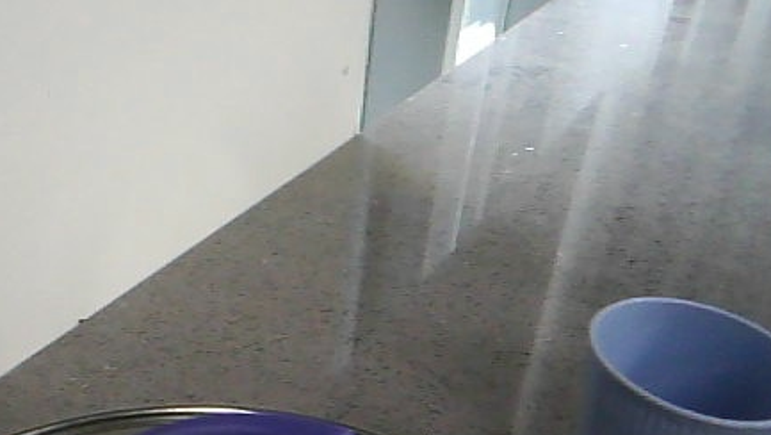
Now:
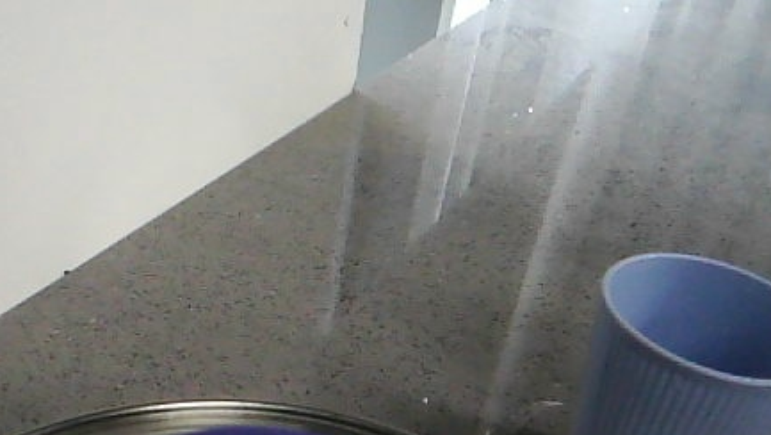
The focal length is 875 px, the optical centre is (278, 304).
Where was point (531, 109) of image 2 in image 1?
[531, 148]
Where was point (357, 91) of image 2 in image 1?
[359, 135]
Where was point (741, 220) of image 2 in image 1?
[740, 254]
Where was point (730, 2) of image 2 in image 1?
[730, 36]
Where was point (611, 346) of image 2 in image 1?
[599, 389]
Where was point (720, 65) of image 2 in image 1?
[719, 99]
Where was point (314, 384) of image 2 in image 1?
hidden
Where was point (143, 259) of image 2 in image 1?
[154, 306]
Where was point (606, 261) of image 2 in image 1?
[605, 299]
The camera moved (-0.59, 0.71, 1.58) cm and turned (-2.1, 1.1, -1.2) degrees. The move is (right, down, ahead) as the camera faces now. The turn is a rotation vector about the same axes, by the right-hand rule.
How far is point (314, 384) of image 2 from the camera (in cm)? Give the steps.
In image 1: hidden, so can't triangulate
Estimated depth ≈ 44.0 cm
